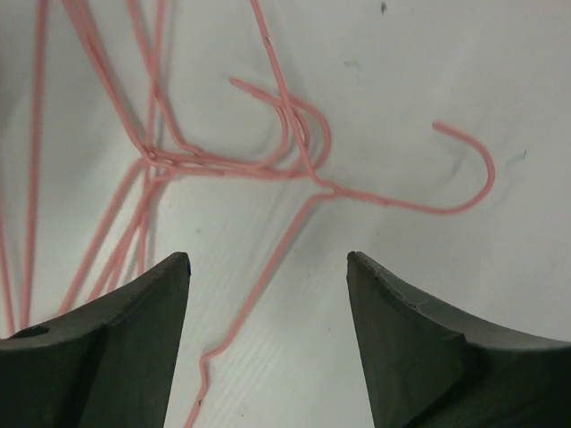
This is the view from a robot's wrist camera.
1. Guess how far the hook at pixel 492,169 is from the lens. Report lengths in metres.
Approximately 0.280 meters.
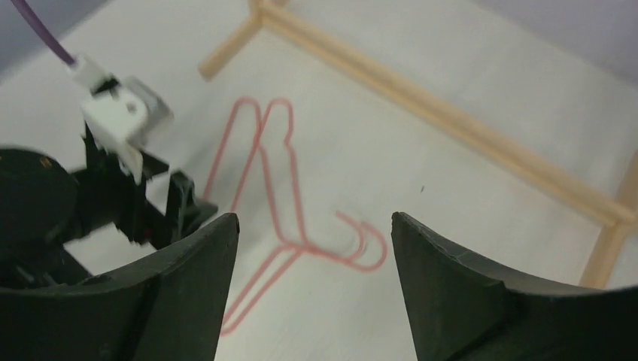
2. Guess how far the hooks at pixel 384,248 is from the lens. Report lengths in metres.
Approximately 0.417 meters.
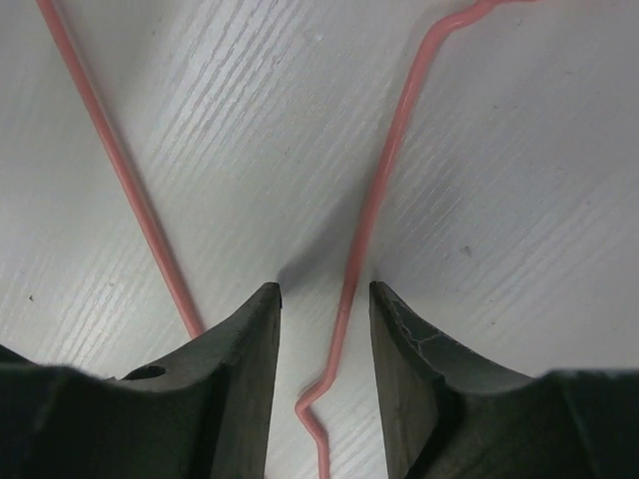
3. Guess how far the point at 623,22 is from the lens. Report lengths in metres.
Approximately 0.108 meters.
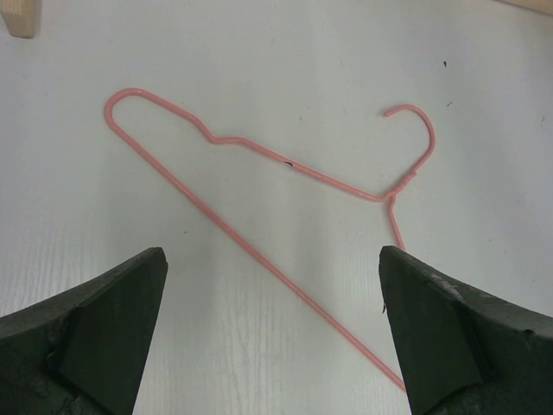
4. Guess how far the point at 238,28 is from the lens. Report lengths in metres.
Approximately 0.294 meters.
